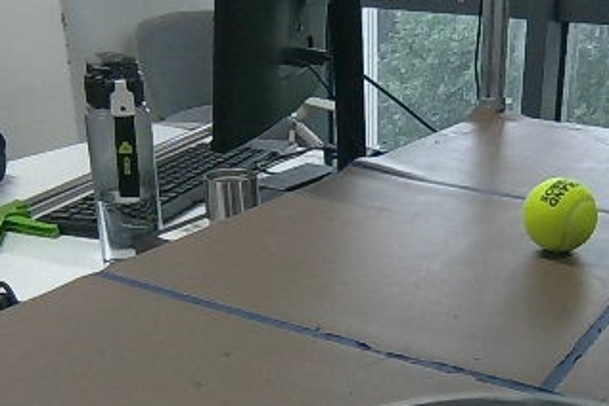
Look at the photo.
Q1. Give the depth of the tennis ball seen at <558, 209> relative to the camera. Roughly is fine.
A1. 78 centimetres

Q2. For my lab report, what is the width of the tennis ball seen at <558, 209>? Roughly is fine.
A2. 6 centimetres

